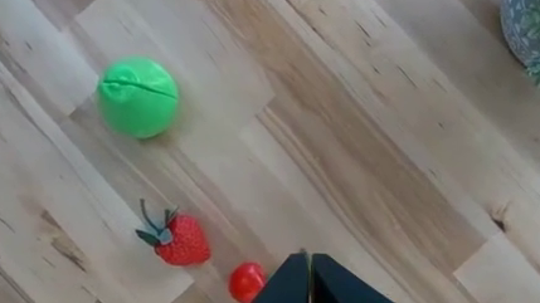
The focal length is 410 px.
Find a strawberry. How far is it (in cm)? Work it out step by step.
Location: (178, 239)
Endpoints: (165, 262), (179, 213)
Size in the image = sqrt((179 - 165)**2 + (262 - 213)**2) = 51 px
Real size ~ 3.2 cm
Distance from the camera = focal length * real size / size in the image = 410 * 3.2 / 51 = 25.7 cm
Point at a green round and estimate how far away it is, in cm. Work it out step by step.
Location: (137, 92)
Endpoints: (98, 98), (178, 98)
Size in the image = 178 - 98 = 80 px
Real size ~ 4.6 cm
Distance from the camera = focal length * real size / size in the image = 410 * 4.6 / 80 = 23.6 cm
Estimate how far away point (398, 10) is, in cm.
28.2
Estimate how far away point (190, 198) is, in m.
0.28
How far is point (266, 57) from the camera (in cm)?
28.1
